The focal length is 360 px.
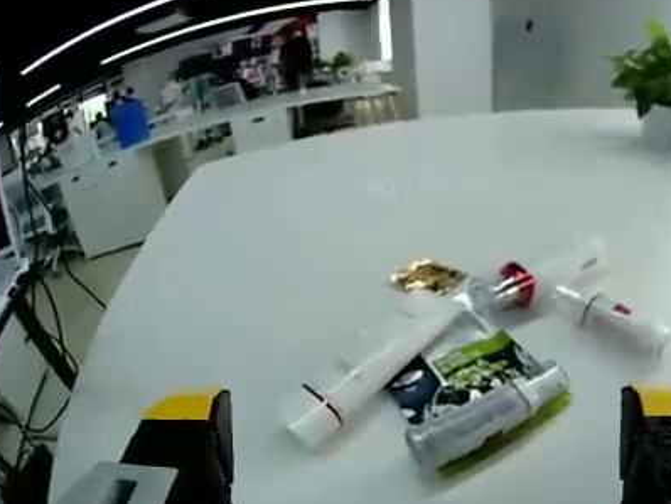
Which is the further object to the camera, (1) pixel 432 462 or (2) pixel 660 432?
(1) pixel 432 462

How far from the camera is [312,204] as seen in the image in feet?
2.08

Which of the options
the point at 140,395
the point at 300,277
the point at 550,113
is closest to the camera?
the point at 140,395

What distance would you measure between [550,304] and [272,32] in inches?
214.14

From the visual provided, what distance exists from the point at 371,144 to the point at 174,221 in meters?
0.56

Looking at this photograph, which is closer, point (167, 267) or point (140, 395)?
point (140, 395)

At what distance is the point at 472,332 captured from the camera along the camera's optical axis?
0.983 feet

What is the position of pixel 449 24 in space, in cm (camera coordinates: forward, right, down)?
(231.1, 81.0, -181.9)

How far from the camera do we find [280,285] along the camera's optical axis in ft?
1.42

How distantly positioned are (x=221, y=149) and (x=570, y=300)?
178.04 inches

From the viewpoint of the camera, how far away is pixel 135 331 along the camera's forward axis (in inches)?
15.88

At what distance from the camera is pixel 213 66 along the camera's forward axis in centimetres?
451.3

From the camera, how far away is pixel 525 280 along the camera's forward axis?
0.976ft

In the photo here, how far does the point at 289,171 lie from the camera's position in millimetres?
847

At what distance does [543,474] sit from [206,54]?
565.7cm

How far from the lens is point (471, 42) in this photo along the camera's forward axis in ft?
7.90

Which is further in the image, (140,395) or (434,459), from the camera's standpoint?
(140,395)

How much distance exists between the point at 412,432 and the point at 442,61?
291.5 centimetres

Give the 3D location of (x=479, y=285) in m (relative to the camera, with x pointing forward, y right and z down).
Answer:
(0.341, 0.146, 0.035)

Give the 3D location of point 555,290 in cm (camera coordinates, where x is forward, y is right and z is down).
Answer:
(31.5, 22.4, 4.2)

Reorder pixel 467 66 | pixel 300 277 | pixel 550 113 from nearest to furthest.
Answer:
pixel 300 277 < pixel 550 113 < pixel 467 66

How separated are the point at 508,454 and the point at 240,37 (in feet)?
17.73

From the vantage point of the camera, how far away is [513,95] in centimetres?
297.3
